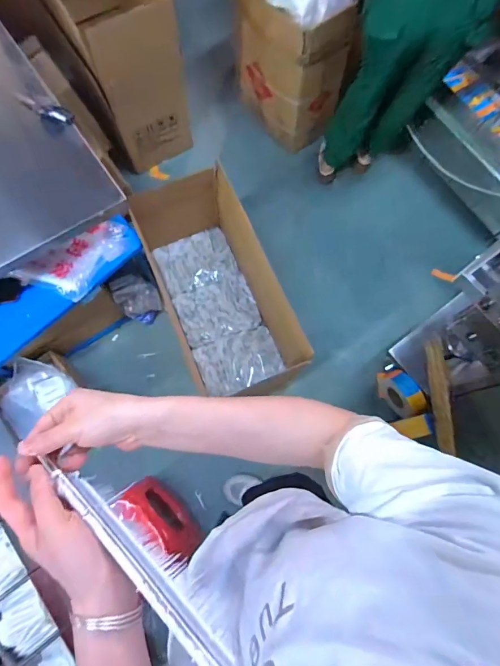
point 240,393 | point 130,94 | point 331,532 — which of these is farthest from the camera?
point 130,94

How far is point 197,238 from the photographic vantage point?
4.789ft

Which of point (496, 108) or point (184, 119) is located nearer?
point (496, 108)

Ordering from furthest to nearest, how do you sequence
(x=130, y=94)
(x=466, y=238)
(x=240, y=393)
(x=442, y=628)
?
1. (x=466, y=238)
2. (x=130, y=94)
3. (x=240, y=393)
4. (x=442, y=628)

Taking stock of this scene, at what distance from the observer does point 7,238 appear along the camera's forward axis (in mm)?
1384

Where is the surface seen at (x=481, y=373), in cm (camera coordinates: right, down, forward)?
(65.4, 11.4, 105.0)

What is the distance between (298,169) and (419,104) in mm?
503

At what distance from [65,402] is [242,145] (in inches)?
64.24

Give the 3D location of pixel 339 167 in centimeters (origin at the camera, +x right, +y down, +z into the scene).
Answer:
(38.1, -70.5, 157.8)

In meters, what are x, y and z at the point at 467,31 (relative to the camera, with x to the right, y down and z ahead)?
(0.590, -0.817, 1.008)

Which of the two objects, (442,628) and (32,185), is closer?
(442,628)

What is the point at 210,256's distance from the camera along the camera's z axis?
143.6 cm

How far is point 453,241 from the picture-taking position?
161.7cm

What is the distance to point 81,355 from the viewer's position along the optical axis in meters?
1.479

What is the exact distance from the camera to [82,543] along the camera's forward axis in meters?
0.313

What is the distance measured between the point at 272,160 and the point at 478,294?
3.717ft

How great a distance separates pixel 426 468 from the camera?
0.927 ft

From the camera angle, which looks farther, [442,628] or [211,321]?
[211,321]

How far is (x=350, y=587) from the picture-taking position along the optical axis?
0.233m

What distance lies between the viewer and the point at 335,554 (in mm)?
266

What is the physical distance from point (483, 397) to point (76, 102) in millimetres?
1633

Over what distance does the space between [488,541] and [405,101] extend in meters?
1.583

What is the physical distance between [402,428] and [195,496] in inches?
29.14
